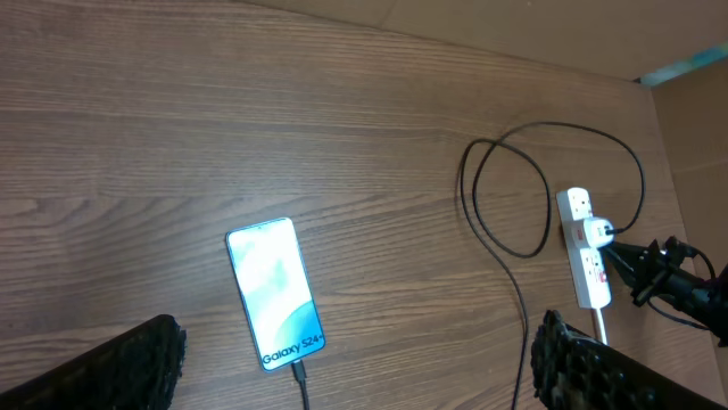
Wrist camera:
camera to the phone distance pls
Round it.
roughly 42 cm
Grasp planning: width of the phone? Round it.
roughly 7 cm
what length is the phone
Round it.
roughly 16 cm
